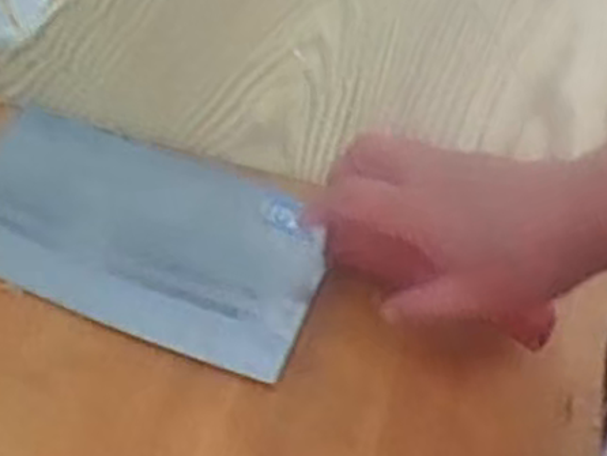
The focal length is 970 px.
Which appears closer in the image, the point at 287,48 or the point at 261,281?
the point at 261,281

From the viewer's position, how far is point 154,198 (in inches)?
21.01

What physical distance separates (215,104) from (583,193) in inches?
10.31

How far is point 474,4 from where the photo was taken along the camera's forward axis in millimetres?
673

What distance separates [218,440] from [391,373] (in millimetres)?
93

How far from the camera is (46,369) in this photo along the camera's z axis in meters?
0.496

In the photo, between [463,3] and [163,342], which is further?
[463,3]

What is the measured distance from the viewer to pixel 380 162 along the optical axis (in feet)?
1.491

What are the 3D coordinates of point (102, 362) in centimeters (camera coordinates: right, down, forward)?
(-10.4, 7.0, 49.9)

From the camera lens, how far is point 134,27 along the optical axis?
635 millimetres

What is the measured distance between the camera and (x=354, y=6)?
0.668m

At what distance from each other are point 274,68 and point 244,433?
9.78 inches

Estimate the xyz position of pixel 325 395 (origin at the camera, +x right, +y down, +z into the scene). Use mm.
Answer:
(11, 83, 490)

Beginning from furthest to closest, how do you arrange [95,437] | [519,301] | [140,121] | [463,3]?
[463,3], [140,121], [95,437], [519,301]

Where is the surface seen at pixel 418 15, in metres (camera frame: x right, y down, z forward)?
(0.077, -0.144, 0.664)

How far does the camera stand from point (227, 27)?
63.5 cm

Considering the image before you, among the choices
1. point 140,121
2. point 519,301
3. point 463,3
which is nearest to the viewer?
point 519,301

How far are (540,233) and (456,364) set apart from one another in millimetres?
107

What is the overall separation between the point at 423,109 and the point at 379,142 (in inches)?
6.76

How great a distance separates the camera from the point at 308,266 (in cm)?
52.3

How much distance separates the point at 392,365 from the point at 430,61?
0.234 m

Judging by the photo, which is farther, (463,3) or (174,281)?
(463,3)

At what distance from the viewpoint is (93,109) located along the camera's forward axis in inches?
23.60
